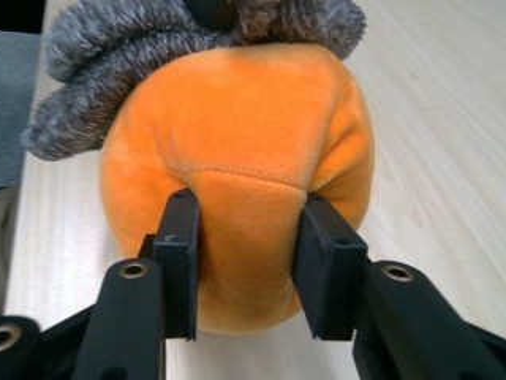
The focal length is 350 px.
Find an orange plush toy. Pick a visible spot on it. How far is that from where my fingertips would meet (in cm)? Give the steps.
Where the fingertips would meet: at (237, 210), depth ≈ 11.2 cm
Orange plush toy: at (239, 124), depth ≈ 8.7 cm
Ahead = object depth - fingertip depth = 8.7 - 11.2 = -2.5 cm
Right of the fingertips ≈ -0.1 cm
Down from the fingertips ≈ -2.3 cm
Total distance = √(ahead² + right² + down²) = √((-2.5)² + (-0.1)² + (-2.3)²) = 3.4 cm
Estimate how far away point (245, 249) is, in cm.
9.0
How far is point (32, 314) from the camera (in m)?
0.18
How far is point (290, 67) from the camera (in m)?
0.09
